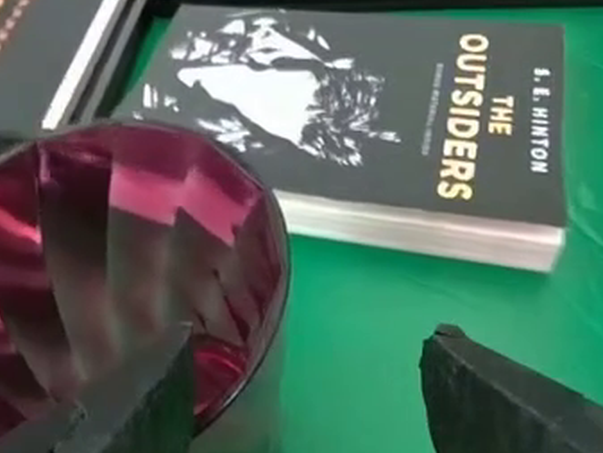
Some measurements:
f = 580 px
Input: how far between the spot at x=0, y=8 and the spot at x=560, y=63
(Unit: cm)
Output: I get 222.3 cm.
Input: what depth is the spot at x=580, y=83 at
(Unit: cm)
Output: It's roughly 30.2 cm from the lens.
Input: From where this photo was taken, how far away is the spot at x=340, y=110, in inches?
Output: It's roughly 11.0 in from the lens.
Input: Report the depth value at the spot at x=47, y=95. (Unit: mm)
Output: About 327 mm.
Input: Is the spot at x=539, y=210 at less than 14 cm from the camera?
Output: No
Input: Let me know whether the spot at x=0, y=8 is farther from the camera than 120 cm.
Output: Yes
